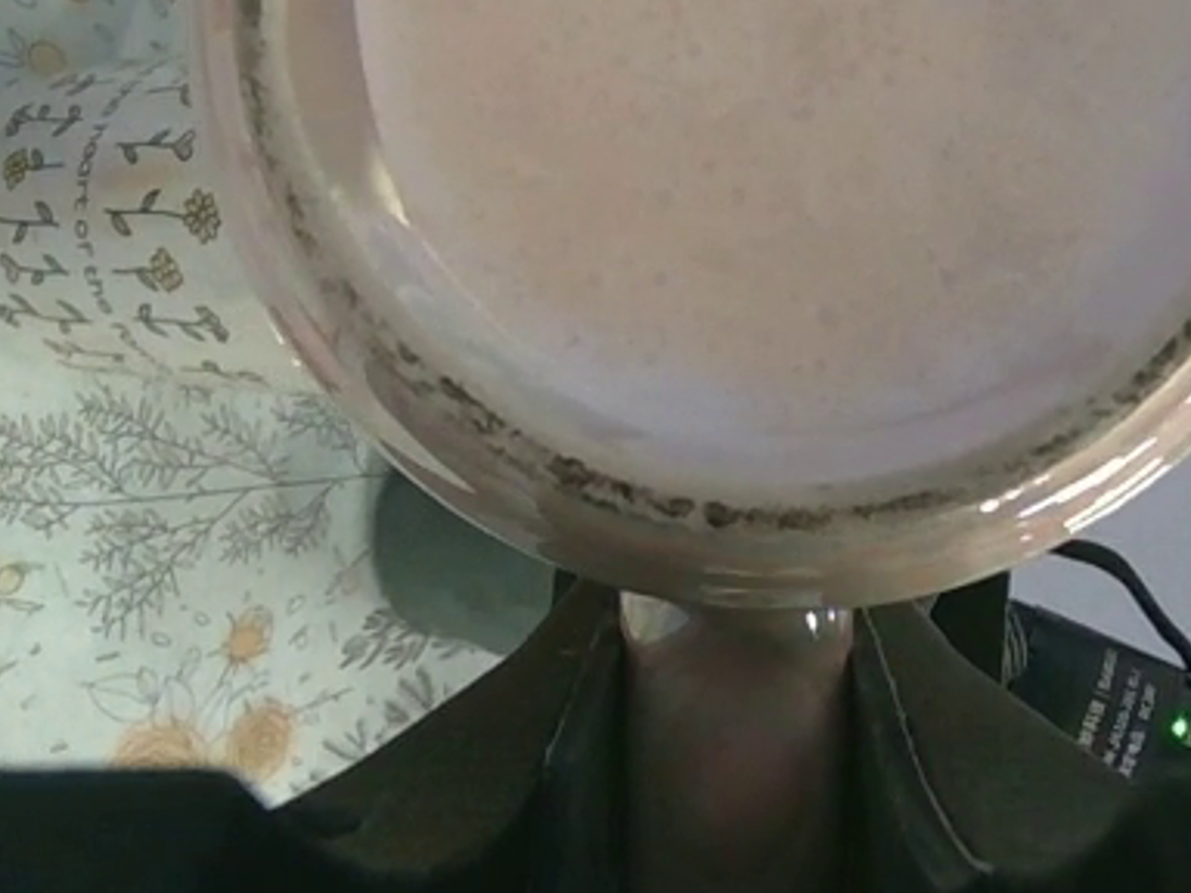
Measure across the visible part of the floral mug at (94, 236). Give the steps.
Physical span ≈ 8.3 cm
Endpoints: (32, 78), (149, 375)
Span in pixels = √((149 - 32)² + (375 - 78)²) = 319 px
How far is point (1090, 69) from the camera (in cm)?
8.4
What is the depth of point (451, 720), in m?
0.092
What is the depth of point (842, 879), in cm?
10.9
